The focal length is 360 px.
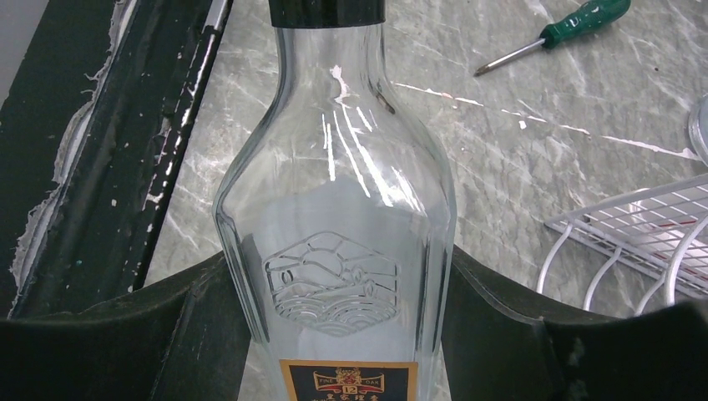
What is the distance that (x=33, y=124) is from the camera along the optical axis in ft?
0.797

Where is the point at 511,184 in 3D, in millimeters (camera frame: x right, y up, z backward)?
(122, 12, -292)

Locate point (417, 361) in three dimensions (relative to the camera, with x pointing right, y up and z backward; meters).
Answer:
(0.018, -0.050, -0.110)

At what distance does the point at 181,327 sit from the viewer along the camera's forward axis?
8.3 centimetres

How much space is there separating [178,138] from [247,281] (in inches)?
7.84

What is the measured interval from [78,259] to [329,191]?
23.2 cm

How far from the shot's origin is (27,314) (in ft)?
0.725

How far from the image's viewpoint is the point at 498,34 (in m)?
0.321

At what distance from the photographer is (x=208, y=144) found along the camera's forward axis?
26.3 cm

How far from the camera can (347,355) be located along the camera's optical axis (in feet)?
0.357

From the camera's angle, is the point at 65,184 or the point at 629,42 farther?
the point at 629,42

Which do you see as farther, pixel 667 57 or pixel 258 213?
pixel 667 57

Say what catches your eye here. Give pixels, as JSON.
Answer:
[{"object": "clear glass wine bottle", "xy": [334, 251]}]

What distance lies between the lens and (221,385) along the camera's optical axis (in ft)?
0.348

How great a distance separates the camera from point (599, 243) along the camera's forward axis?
0.942 ft

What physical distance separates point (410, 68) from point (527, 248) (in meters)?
0.173

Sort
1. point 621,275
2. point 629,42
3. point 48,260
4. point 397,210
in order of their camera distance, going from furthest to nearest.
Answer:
point 629,42
point 621,275
point 48,260
point 397,210
